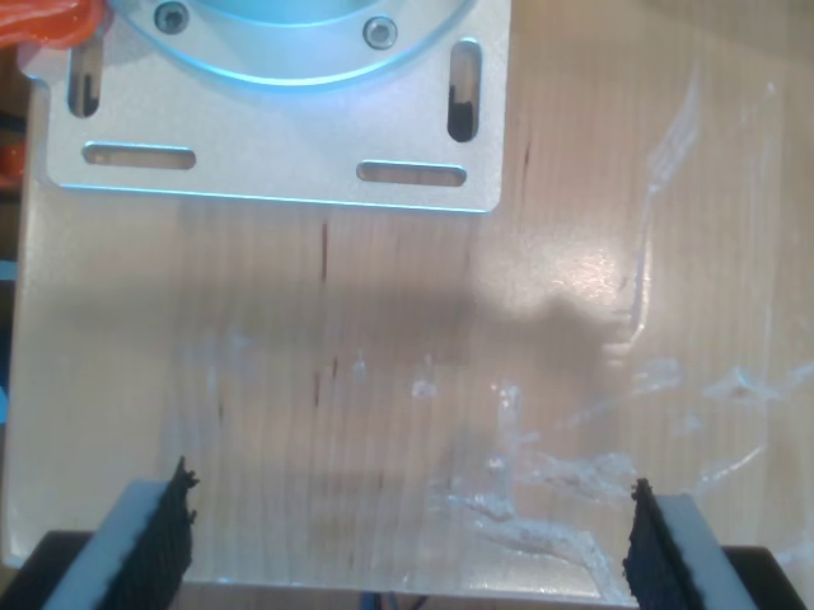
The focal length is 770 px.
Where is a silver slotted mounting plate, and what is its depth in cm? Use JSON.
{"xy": [274, 134], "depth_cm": 21.5}
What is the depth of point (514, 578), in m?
0.222
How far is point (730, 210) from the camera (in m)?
0.228
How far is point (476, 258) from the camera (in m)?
0.223
